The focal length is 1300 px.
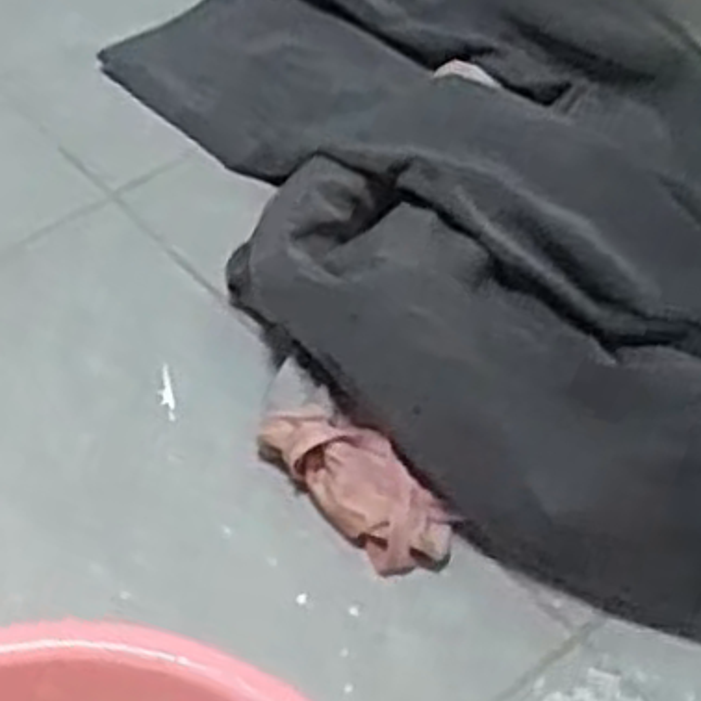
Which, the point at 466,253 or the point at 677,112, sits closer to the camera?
the point at 466,253

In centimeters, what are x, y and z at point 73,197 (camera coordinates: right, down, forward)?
(-17.7, -9.6, 83.9)

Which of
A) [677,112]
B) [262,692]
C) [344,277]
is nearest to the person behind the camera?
[262,692]

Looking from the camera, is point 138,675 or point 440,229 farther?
point 440,229

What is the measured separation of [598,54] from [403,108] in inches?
5.03

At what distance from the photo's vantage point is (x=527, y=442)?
63.5 cm

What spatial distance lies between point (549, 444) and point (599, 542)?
5.3cm

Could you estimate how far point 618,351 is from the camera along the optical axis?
2.296ft

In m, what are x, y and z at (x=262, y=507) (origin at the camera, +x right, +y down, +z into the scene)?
(-0.048, 0.084, 0.696)

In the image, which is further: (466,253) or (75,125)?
(75,125)

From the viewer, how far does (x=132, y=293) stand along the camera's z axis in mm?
789

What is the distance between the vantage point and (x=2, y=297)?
77.3cm

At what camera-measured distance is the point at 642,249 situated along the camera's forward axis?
73.2 centimetres

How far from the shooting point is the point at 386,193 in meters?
0.758

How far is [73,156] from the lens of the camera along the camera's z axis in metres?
0.859

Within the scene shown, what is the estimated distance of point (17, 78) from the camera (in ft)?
2.972

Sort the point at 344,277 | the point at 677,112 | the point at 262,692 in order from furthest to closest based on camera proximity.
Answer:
the point at 677,112, the point at 344,277, the point at 262,692

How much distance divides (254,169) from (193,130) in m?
0.056

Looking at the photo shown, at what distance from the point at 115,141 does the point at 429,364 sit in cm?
33.1

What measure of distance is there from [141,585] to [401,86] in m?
0.399

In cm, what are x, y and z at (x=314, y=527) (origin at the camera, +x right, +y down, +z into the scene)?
(-1.9, 9.4, 68.5)

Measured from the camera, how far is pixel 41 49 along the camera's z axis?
0.928 m

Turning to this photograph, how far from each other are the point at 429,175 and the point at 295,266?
9.8cm
